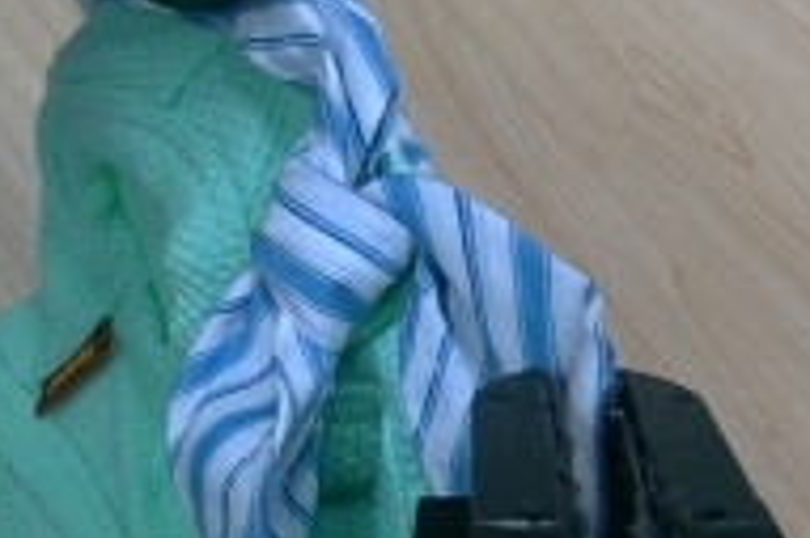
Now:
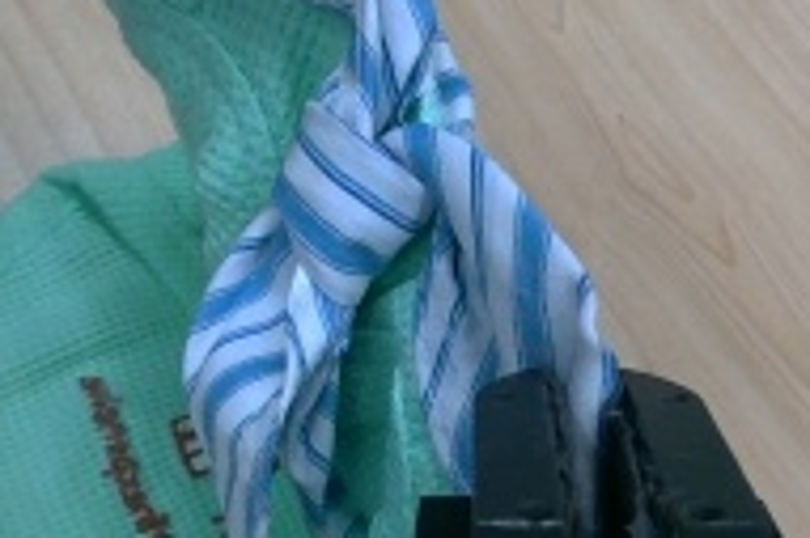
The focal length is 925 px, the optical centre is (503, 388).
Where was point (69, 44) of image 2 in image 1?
hidden
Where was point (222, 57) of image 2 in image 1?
moved
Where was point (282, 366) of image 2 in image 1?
moved
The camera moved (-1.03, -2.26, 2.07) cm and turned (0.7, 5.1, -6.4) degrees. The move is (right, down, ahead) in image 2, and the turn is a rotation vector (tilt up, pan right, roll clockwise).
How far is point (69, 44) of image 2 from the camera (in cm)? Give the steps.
In image 1: hidden, so can't triangulate
Depth by eye ≈ 25.5 cm
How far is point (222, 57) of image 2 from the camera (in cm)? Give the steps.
In image 1: it moved, so can't triangulate
Depth by eye ≈ 11.7 cm
